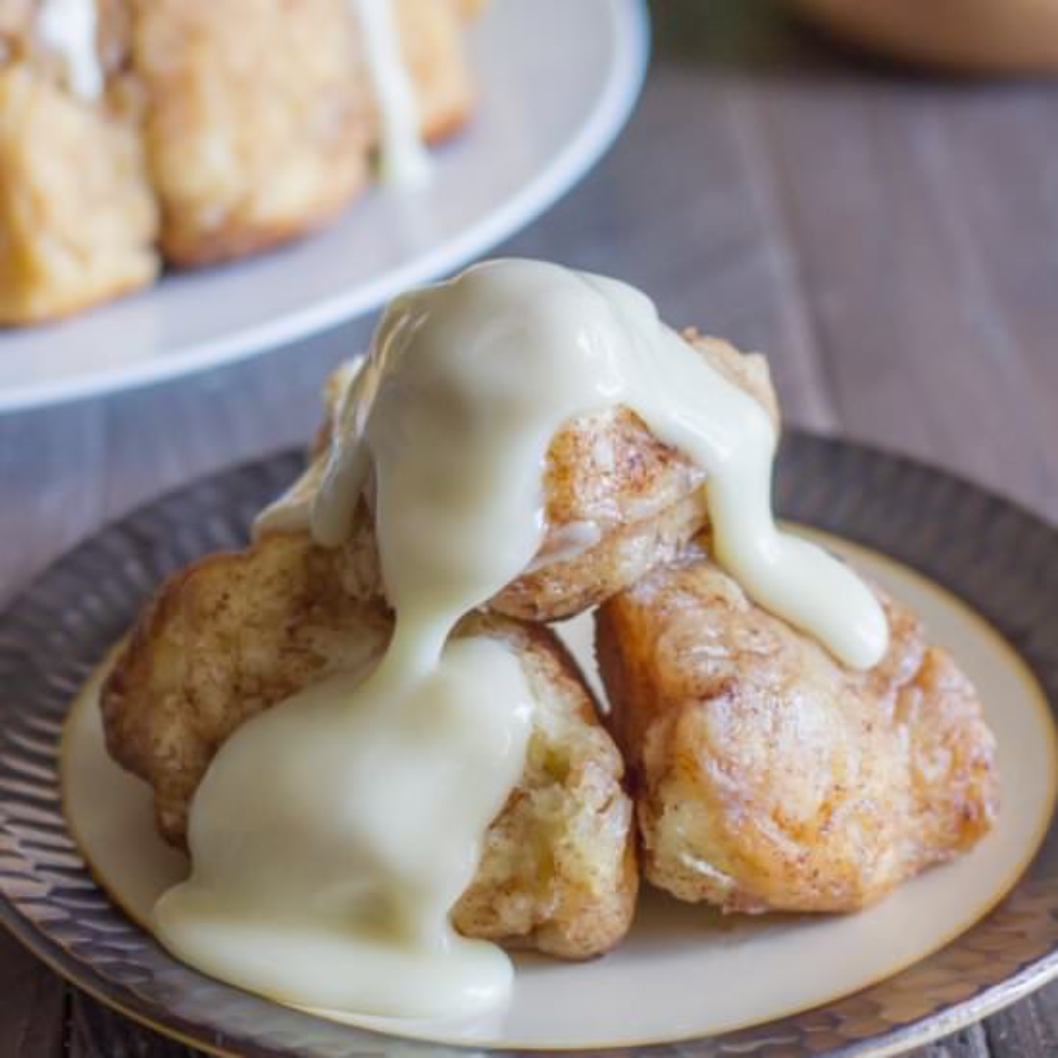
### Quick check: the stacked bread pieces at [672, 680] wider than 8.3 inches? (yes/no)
no

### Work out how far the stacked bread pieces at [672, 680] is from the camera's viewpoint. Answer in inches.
17.3 inches

